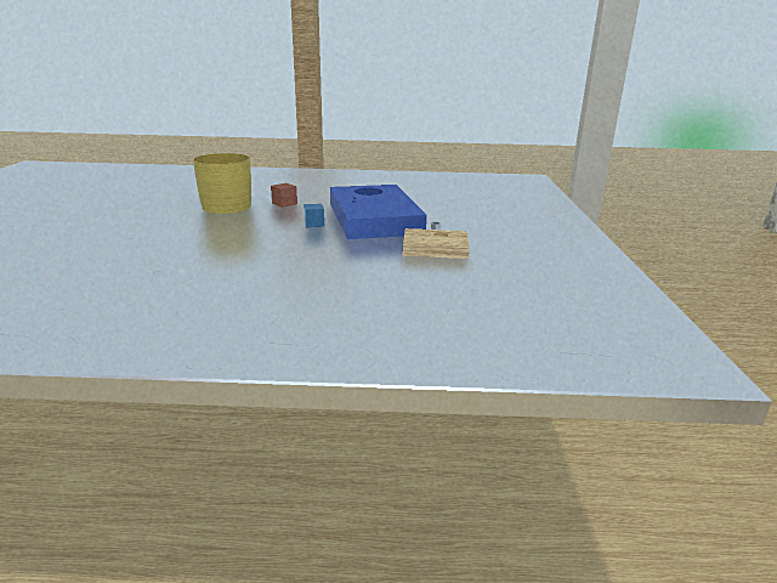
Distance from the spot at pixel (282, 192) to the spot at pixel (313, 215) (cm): 13.1 cm
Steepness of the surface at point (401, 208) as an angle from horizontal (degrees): 0 deg
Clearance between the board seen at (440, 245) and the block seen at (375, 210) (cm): 1.4 cm
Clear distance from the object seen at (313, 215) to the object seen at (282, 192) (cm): 9.7 cm
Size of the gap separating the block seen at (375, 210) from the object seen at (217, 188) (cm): 14.0 cm
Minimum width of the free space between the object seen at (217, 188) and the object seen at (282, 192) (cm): 3.4 cm
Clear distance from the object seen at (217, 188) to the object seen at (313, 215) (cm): 12.5 cm
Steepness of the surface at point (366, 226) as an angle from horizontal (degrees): 90 deg
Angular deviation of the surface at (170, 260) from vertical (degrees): 90 deg
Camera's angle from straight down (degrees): 65 deg
